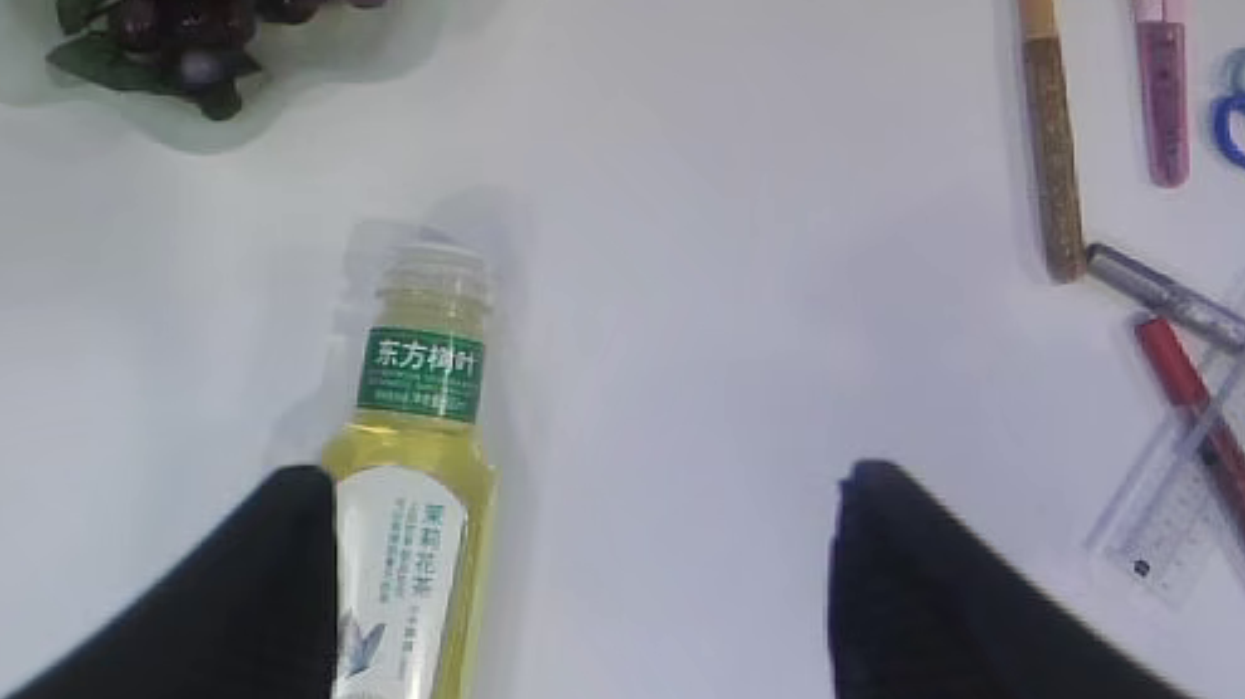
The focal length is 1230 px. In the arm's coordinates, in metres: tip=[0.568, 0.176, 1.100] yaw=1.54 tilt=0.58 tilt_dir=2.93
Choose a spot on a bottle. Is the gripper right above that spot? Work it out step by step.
Bottle: pixel (406, 566)
Where the gripper would land: (472, 496)
Gap right in the picture: about -0.020 m
Gap up in the picture: about -0.021 m
Picture right, in the arm's axes = (cos(yaw), sin(yaw)) = (cos(1.54), sin(1.54)) = (0.031, 1.000)
Picture up, in the arm's axes = (-sin(yaw), cos(yaw)) = (-1.000, 0.031)
Move = gap right * picture right + gap up * picture up = -0.020 * (0.031, 1.000) + (-0.021) * (-1.000, 0.031) = (0.020, -0.021) m
Target = tip + move = (0.568, 0.176) + (0.020, -0.021) = (0.588, 0.155) m
Distance to move = sqrt(0.020^2 + (-0.021)^2) = 0.029 m
Lined up (within 0.02 m)? 0.029 >= 0.02, so no
